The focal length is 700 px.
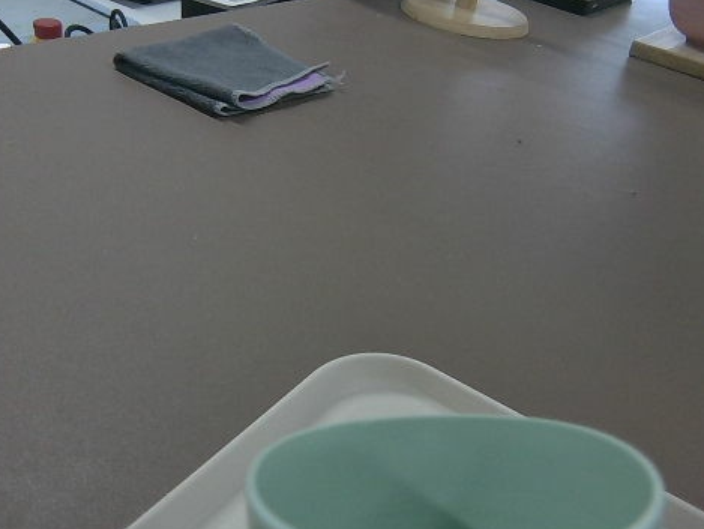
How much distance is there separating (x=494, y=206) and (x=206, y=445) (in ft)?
0.816

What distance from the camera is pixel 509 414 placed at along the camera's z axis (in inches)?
10.39

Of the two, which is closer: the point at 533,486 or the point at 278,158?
the point at 533,486

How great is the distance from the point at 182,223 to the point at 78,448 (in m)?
0.153

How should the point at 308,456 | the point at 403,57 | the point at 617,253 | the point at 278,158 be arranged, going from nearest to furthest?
the point at 308,456 → the point at 617,253 → the point at 278,158 → the point at 403,57

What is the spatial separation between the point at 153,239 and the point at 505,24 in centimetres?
54.7

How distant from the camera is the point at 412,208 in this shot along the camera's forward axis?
1.365ft

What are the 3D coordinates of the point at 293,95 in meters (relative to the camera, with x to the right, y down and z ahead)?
(-0.044, -0.127, 0.529)

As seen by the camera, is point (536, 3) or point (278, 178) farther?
point (536, 3)

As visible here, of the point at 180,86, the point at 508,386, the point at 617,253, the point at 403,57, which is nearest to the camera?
the point at 508,386

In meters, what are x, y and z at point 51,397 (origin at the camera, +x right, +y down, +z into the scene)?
(-0.110, 0.049, 0.262)

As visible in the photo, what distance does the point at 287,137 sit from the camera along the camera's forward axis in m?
0.476

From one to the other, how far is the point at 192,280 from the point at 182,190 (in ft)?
0.283

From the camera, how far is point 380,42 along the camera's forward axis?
2.245 feet

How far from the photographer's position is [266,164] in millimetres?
439

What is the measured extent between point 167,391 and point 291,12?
550 mm

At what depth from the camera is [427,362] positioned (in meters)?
0.302

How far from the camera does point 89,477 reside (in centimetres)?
23.5

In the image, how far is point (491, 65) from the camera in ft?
2.205

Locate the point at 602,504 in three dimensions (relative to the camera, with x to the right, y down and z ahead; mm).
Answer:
(62, 60, 169)

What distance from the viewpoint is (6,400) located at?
259mm

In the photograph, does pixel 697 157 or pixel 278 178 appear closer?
pixel 278 178

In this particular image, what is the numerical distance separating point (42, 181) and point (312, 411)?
222mm
